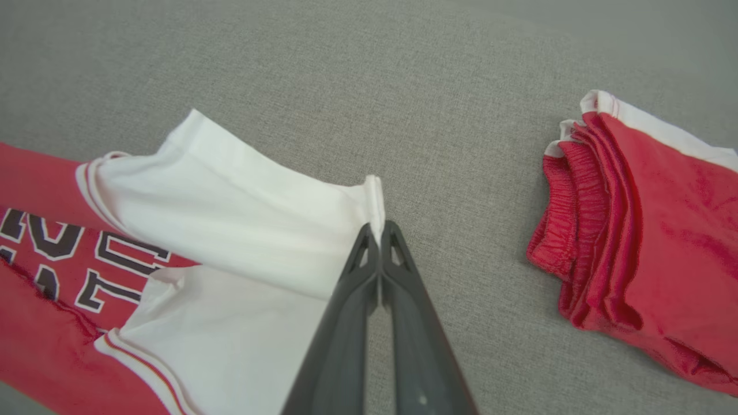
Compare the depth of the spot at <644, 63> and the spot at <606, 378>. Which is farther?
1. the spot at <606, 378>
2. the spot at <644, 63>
2.

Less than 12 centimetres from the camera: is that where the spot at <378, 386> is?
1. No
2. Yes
1.

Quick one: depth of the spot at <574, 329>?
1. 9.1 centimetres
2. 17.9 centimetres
2.

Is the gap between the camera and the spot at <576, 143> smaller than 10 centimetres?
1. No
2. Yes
1.

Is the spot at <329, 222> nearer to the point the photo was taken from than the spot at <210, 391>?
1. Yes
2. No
1.

